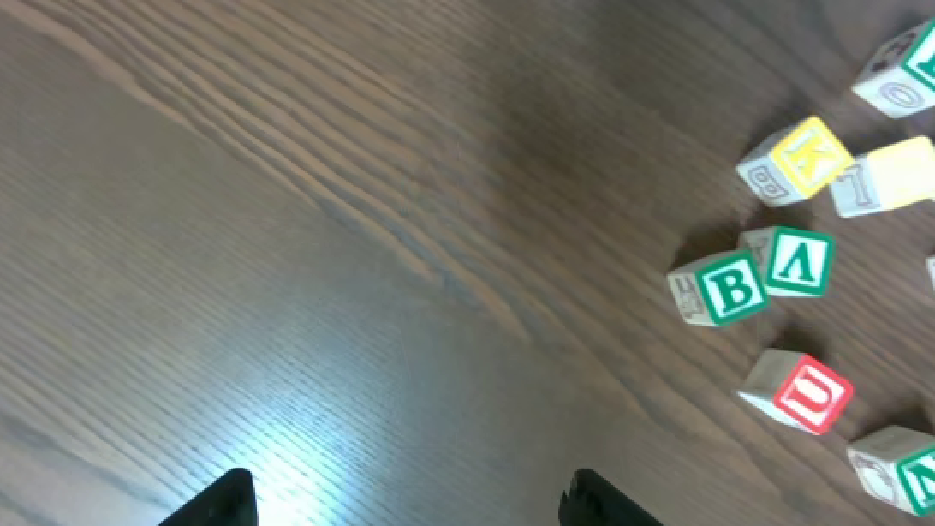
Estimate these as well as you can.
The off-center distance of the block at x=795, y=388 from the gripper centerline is 19.2 cm right.
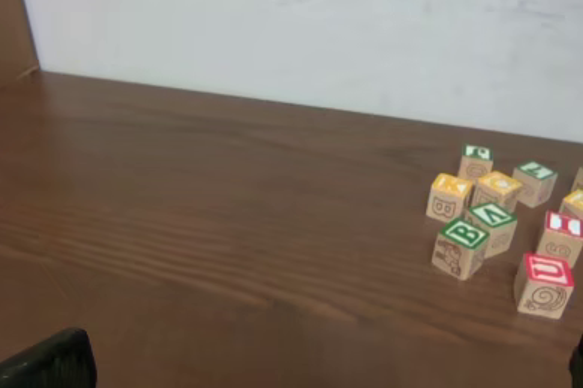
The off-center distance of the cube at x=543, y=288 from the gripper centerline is 14.4 cm right.
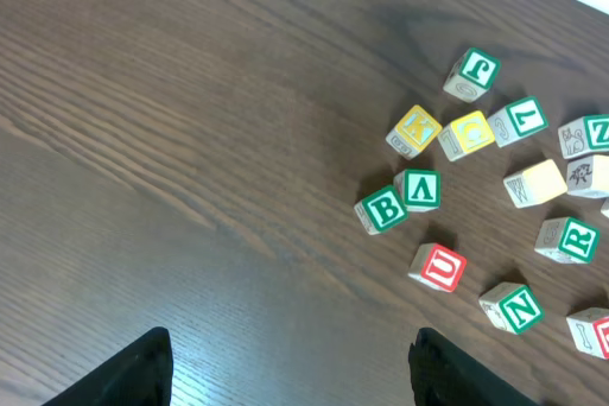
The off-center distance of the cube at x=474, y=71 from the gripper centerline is 15.9 cm right.
